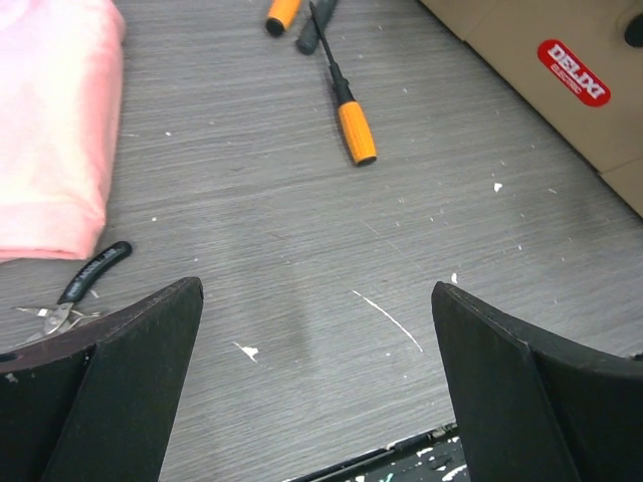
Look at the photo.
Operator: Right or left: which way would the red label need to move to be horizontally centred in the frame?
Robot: left
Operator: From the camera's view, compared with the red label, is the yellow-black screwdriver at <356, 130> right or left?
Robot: left
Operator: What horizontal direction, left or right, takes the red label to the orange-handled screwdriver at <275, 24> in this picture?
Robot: left
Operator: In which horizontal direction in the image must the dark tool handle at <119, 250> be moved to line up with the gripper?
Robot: right
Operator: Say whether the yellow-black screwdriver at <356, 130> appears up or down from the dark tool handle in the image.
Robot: up
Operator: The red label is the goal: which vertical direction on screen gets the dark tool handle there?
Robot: up
